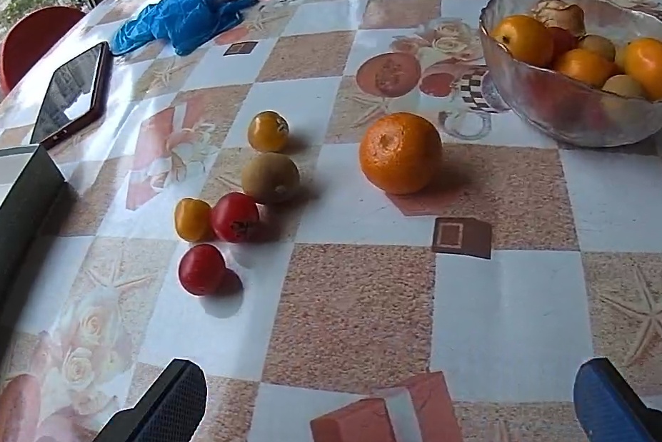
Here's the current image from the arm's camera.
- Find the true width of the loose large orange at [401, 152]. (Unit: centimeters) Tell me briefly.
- I'd estimate 3.8 cm.
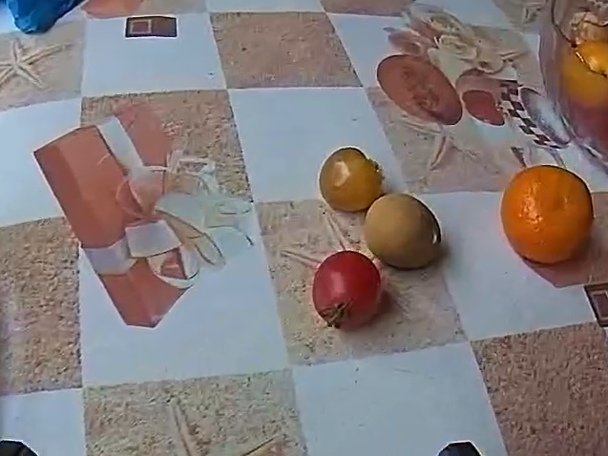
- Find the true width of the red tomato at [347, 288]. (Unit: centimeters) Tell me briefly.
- I'd estimate 2.4 cm.
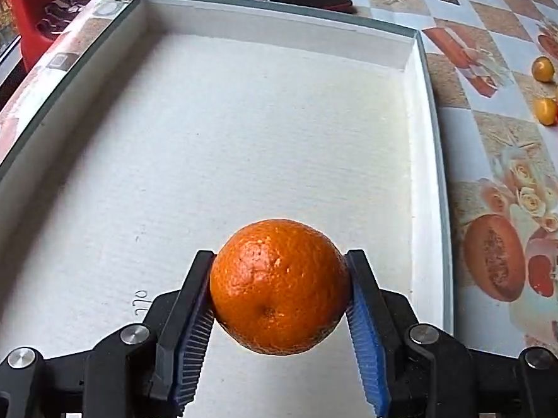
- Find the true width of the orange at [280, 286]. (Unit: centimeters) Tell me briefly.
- I'd estimate 3.7 cm.
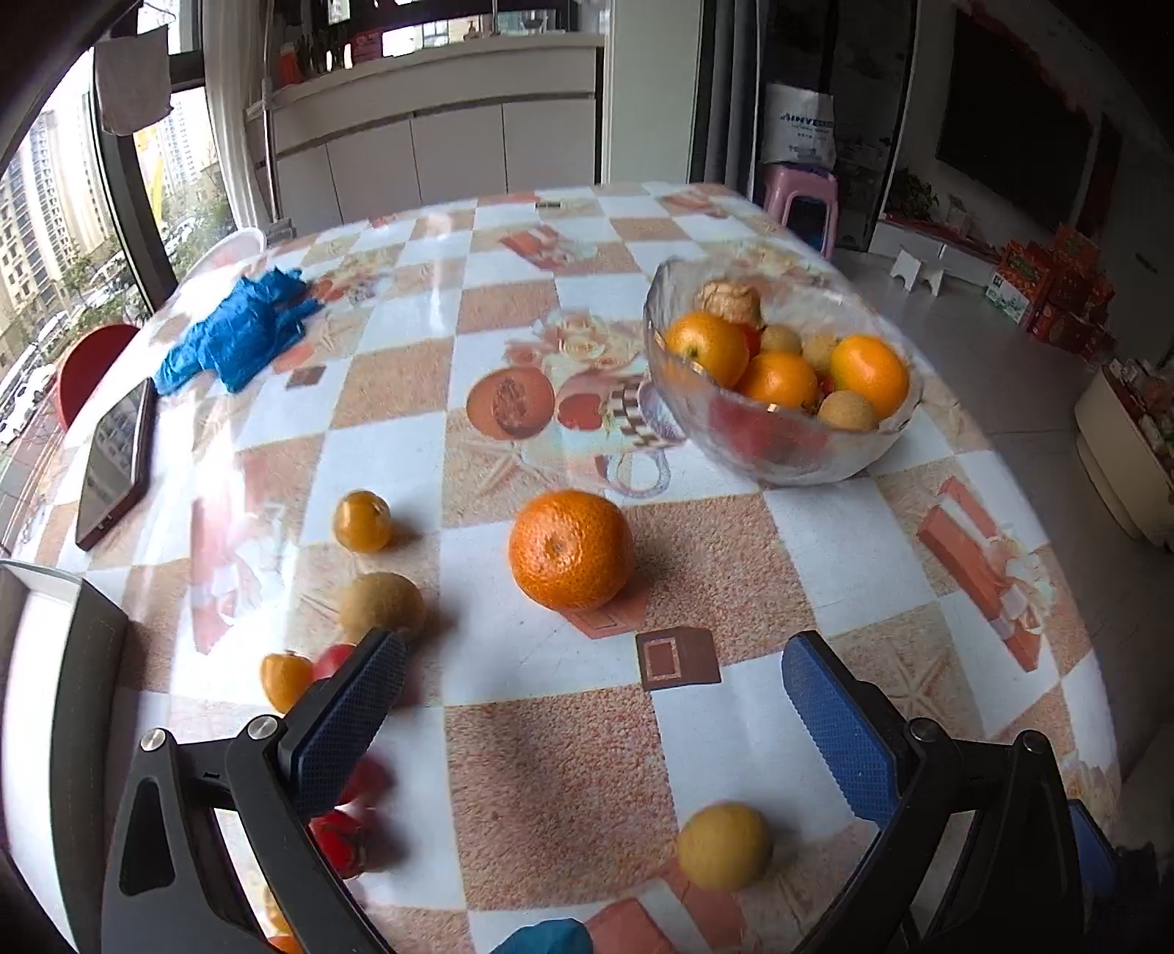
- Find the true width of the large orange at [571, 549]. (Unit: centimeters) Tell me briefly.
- I'd estimate 3.8 cm.
